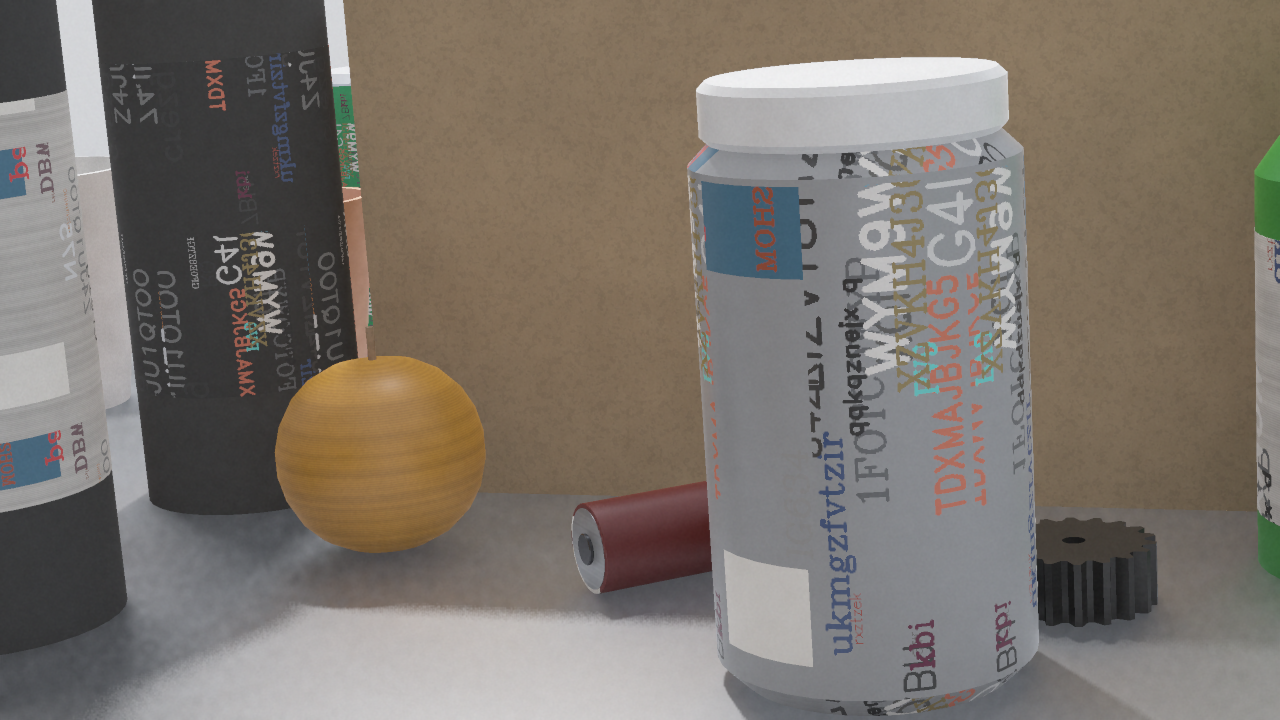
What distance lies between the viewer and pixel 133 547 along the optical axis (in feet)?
2.344

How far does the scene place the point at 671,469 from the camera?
0.728 m

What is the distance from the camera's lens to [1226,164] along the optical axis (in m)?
0.652

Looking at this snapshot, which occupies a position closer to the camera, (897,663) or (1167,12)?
(897,663)

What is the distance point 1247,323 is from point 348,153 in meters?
0.468

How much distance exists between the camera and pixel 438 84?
28.53 inches

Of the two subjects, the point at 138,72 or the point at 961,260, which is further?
the point at 138,72

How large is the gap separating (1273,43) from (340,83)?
1.559 ft

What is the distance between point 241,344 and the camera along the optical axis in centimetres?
73.3

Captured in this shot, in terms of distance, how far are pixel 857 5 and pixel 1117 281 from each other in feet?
0.373

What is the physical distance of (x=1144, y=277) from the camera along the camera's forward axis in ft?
2.187

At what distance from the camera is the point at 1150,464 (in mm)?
678

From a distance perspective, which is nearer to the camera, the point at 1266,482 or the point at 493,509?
the point at 1266,482

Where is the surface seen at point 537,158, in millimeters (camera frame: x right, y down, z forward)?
(-33, -65, 719)

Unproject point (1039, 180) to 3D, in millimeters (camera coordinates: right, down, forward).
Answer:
(119, -54, 670)

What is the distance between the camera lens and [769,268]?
50.9 cm

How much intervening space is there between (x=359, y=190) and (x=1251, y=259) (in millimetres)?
386
